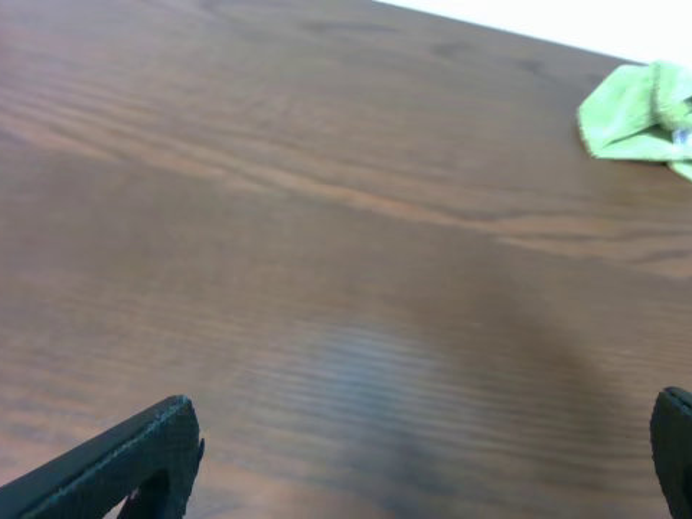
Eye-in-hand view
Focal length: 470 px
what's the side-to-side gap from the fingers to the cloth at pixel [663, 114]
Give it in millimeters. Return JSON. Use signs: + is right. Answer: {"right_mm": 199}
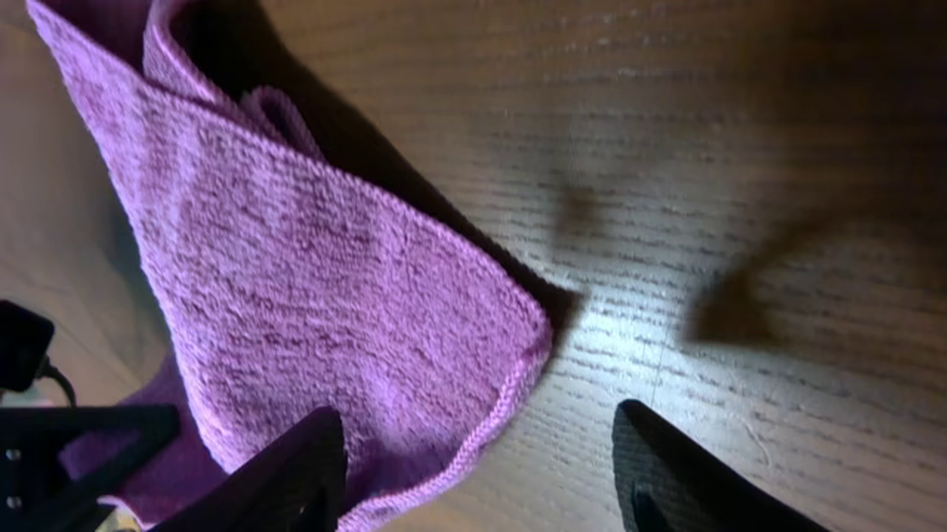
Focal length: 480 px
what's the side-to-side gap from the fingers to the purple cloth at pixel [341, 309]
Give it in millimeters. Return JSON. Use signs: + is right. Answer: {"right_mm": -40}
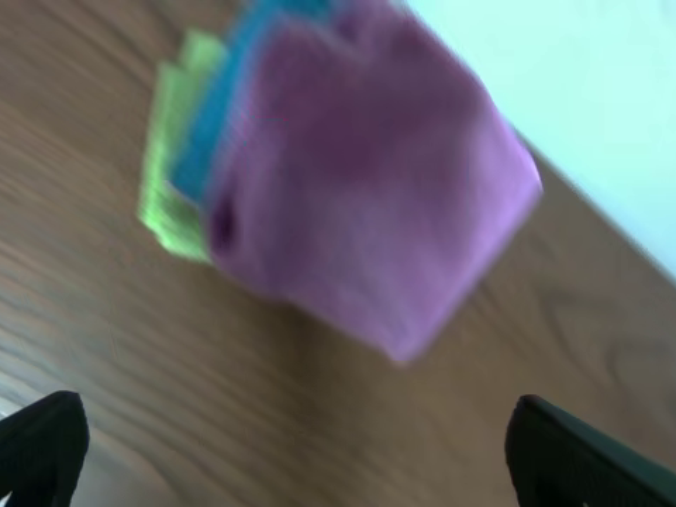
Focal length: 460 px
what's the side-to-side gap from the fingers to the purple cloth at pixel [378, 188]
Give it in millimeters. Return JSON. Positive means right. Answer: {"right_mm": 41}
